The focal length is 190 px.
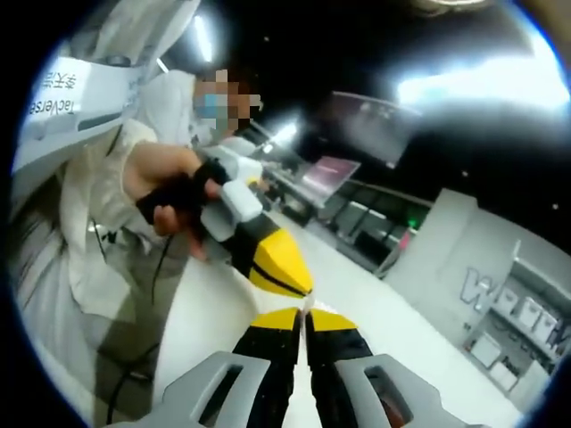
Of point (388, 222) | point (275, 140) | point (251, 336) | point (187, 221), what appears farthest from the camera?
point (275, 140)

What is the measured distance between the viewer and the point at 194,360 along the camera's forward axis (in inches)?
2.56

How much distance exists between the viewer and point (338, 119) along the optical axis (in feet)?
2.85

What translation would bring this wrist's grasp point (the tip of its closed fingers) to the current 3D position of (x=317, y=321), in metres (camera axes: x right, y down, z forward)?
(-0.001, -0.003, -0.039)

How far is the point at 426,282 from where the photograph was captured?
6.785ft

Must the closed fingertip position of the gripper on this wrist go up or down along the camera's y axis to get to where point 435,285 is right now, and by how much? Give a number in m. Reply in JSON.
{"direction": "down", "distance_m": 0.827}

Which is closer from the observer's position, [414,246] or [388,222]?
[414,246]

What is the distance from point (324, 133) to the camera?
2.949 feet

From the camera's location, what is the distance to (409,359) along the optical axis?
0.21m

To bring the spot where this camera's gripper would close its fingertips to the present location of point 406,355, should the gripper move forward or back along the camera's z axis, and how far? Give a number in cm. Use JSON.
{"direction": "forward", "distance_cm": 9.4}

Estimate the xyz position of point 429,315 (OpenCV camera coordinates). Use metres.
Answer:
(1.771, 1.255, 1.838)

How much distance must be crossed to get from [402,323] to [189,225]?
1.814 ft

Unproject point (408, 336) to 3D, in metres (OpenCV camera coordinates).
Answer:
(0.262, 0.272, 0.328)

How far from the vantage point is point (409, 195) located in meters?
3.17

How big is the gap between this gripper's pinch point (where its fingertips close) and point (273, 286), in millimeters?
29

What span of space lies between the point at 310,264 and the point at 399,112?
801 millimetres

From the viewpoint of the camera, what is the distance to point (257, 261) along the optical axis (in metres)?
0.13

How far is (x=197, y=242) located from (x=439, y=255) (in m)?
2.89

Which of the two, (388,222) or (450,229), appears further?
(388,222)

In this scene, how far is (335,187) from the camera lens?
766 millimetres

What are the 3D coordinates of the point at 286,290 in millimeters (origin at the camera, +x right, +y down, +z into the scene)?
(-7, 47, 123)

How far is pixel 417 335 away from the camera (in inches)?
14.93

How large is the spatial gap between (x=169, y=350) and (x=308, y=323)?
78 mm

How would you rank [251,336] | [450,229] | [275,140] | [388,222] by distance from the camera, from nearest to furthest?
[251,336]
[450,229]
[388,222]
[275,140]

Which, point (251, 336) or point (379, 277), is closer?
point (251, 336)

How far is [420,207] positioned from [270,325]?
11.959 ft

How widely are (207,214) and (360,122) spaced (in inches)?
35.18
